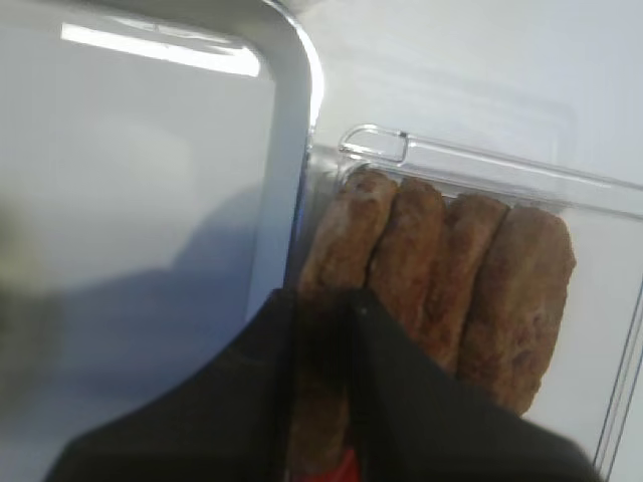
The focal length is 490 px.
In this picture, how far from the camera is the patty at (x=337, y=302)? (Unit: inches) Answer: around 4.7 in
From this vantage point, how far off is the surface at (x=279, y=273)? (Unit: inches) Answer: around 7.4 in
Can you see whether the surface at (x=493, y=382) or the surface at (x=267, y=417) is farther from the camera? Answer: the surface at (x=493, y=382)
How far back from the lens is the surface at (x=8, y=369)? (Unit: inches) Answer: around 7.0 in
